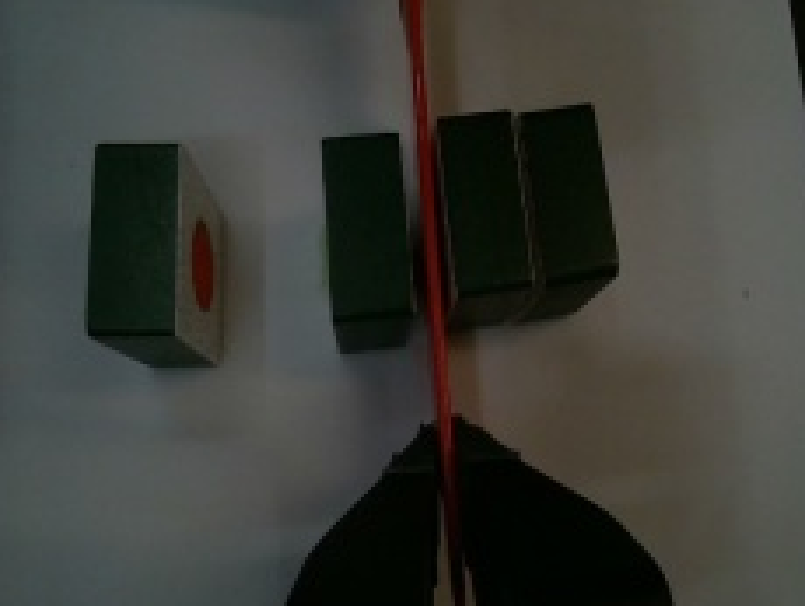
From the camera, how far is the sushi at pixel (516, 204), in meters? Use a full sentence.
Relative to the camera, the sushi at pixel (516, 204) sits at a depth of 0.12 m.
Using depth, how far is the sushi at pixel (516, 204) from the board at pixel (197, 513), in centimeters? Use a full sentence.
Measured point to point, the sushi at pixel (516, 204) and the board at pixel (197, 513) are 10 cm apart.
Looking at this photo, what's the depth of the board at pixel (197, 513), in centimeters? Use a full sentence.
Looking through the camera, the board at pixel (197, 513) is about 14 cm away.
